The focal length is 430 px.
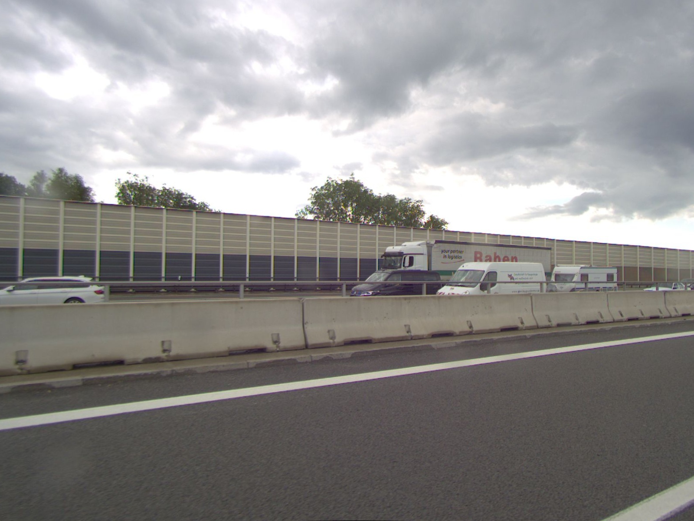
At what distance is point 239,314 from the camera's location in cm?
690

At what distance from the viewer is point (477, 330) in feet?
30.2

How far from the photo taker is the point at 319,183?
5809 cm

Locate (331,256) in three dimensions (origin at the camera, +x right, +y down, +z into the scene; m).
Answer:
(-1.34, -0.34, 37.28)

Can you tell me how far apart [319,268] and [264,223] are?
19.5 ft

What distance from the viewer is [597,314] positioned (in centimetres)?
1152

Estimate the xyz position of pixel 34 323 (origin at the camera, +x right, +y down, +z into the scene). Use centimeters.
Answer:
(-402, 78, 561)

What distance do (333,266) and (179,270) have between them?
1260 centimetres

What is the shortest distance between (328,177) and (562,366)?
55.0m

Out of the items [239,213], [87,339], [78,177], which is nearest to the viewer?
[87,339]

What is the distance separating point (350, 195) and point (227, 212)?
757 inches

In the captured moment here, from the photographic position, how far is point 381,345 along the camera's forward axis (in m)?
7.96

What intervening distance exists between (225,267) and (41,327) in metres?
27.8

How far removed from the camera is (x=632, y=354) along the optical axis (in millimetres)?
7270

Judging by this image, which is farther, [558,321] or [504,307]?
[558,321]

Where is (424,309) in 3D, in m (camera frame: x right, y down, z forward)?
(1.59, 0.96, 8.70)

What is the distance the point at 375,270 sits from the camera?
39.3 meters

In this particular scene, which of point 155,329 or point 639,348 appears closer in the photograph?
point 155,329

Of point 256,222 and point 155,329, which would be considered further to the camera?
point 256,222

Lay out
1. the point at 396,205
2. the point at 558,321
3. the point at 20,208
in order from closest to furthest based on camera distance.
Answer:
the point at 558,321 < the point at 20,208 < the point at 396,205

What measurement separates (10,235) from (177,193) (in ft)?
179

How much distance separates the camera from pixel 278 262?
34.9 metres

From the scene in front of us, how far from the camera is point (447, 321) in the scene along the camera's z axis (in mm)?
8906
